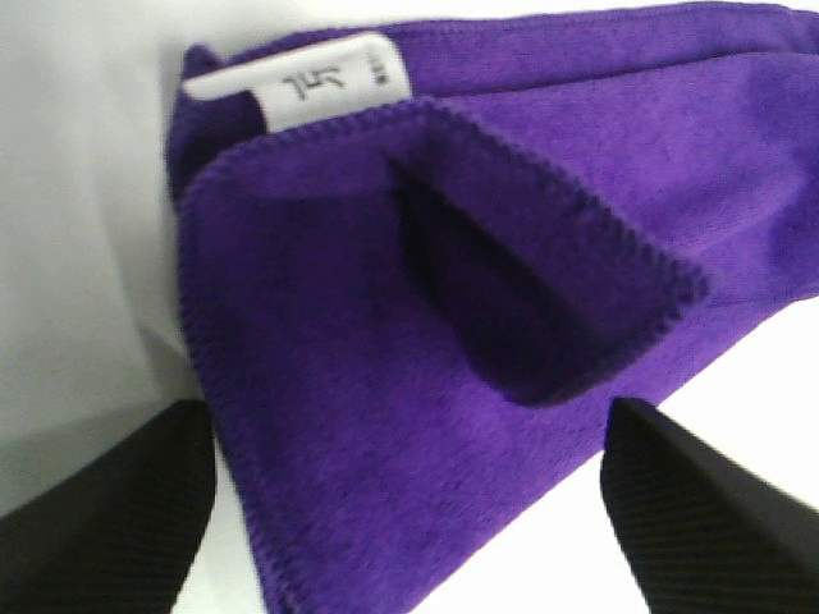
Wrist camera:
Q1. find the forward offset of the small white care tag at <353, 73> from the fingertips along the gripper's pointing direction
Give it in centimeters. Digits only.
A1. 0.6

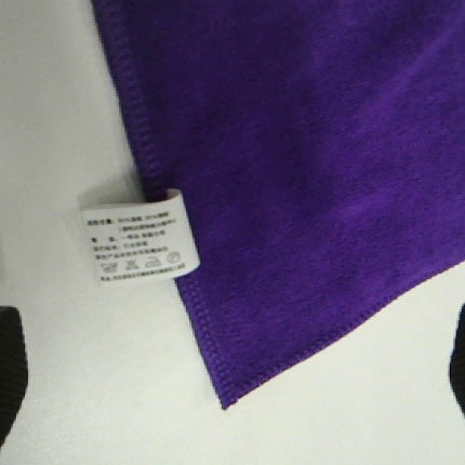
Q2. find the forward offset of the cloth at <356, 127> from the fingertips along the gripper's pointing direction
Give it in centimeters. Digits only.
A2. 7.8

